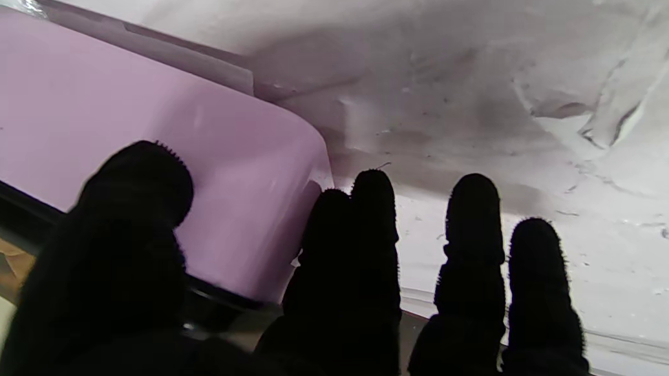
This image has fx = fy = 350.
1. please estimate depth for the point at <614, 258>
Around 0.157 m
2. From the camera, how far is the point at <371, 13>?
Around 0.101 m
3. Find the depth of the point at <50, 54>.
Around 0.134 m
